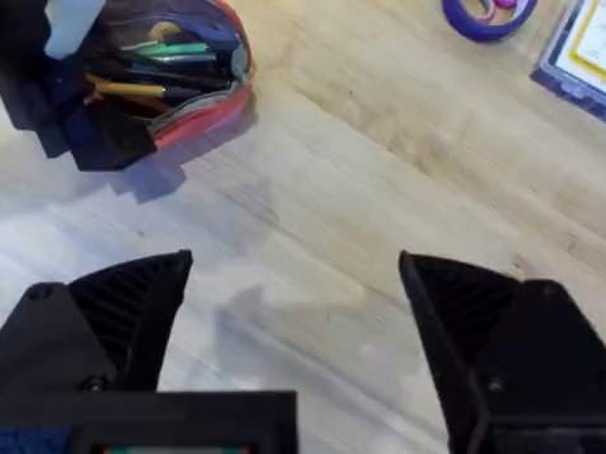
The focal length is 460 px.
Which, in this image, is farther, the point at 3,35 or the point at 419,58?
the point at 419,58

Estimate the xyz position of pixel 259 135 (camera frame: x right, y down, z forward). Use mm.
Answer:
(-45, -95, 478)

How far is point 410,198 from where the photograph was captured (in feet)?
1.599

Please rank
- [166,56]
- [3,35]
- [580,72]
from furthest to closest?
[580,72]
[166,56]
[3,35]

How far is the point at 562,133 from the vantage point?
1.691 feet

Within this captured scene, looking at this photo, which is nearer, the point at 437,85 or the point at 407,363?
the point at 407,363

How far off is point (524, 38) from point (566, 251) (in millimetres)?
243

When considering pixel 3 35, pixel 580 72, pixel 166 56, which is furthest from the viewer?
pixel 580 72

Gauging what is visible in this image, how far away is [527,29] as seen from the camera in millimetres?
527

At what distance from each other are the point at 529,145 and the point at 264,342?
1.161ft

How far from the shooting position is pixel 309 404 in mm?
450

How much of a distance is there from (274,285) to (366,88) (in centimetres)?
23.2

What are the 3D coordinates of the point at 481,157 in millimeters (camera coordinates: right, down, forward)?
(192, -76, 502)

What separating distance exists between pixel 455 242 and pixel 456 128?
12.5 centimetres

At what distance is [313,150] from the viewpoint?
0.482 meters

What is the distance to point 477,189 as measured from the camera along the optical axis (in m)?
0.497

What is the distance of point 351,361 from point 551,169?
0.299 meters

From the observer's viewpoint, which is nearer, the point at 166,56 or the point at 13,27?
the point at 13,27

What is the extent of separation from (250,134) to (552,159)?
1.078 ft

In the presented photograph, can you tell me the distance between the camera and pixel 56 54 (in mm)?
289

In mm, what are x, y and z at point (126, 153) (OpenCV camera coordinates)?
(-131, -55, 338)

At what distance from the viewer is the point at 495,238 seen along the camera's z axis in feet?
1.613

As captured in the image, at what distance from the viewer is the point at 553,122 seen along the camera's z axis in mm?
516
